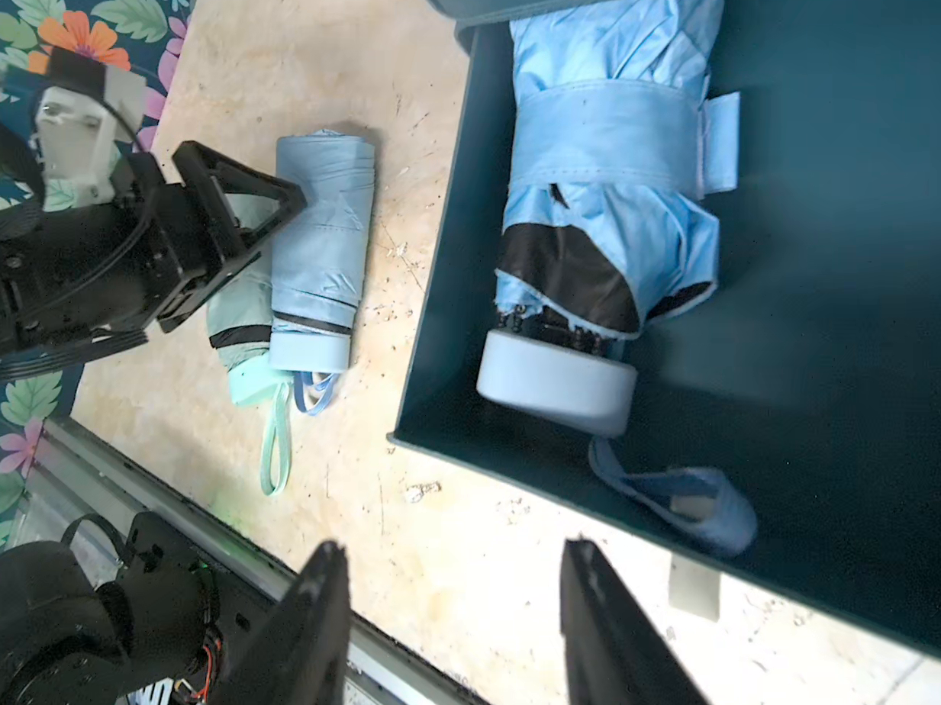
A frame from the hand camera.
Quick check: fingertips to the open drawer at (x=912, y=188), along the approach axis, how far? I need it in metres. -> 0.076
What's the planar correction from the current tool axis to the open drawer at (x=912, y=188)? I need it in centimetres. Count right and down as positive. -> +13.1, -4.5
